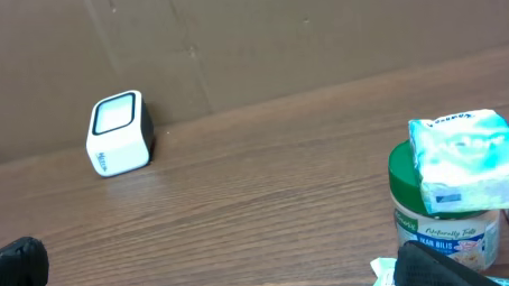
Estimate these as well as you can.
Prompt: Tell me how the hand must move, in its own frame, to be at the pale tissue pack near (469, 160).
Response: Right 13.5 centimetres / down 3.0 centimetres / forward 10.2 centimetres.

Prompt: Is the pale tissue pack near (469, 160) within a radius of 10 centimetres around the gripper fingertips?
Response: No.

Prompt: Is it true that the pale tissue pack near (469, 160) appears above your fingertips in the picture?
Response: Yes.

